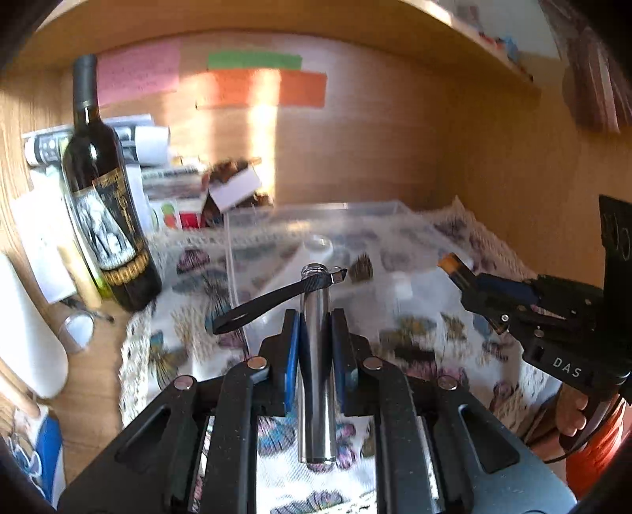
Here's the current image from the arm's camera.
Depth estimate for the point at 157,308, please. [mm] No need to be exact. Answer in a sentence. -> Seen from the camera, the point at 157,308 lies at a depth of 223 millimeters.
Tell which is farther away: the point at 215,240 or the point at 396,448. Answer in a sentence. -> Of the point at 215,240 and the point at 396,448, the more remote from the camera is the point at 215,240.
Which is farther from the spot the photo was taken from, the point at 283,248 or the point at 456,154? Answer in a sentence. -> Between the point at 283,248 and the point at 456,154, the object deeper in the scene is the point at 456,154.
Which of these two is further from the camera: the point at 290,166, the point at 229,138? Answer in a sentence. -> Comparing the point at 290,166 with the point at 229,138, the object at greater depth is the point at 290,166.
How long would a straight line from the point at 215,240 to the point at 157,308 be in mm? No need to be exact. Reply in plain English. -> Straight-line distance, the point at 215,240 to the point at 157,308: 119 millimeters.
